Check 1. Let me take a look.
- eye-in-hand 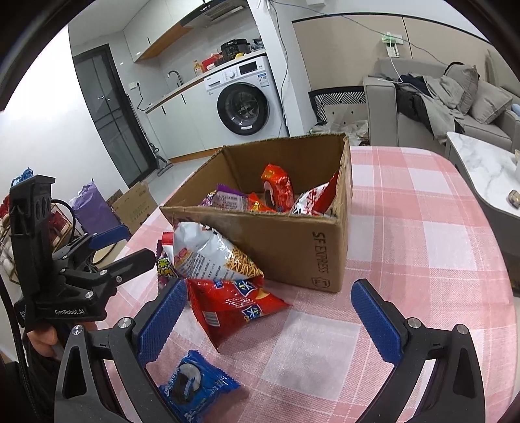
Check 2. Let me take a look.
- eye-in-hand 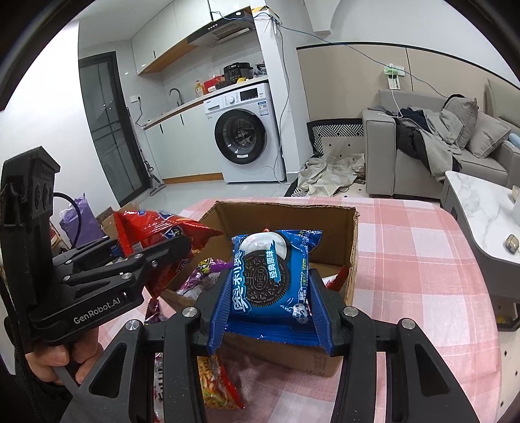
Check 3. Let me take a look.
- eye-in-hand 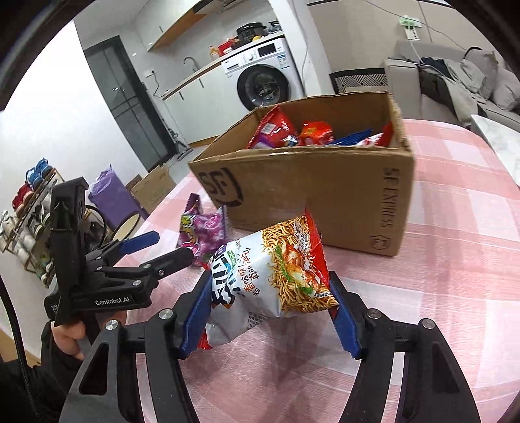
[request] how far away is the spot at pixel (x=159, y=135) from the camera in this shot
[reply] Around 2.448 metres
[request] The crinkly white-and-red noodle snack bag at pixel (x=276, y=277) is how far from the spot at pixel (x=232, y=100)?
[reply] Around 2.358 metres
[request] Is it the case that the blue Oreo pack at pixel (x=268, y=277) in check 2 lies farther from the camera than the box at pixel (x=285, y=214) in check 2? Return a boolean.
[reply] False
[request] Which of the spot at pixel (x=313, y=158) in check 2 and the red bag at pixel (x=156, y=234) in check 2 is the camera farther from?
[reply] The spot at pixel (x=313, y=158) in check 2
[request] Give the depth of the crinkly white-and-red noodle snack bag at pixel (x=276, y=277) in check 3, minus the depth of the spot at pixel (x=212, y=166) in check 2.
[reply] -2.215 metres
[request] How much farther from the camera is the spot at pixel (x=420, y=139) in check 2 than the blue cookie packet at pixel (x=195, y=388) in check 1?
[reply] 0.841 metres
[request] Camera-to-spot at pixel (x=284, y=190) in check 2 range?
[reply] Around 1.984 metres
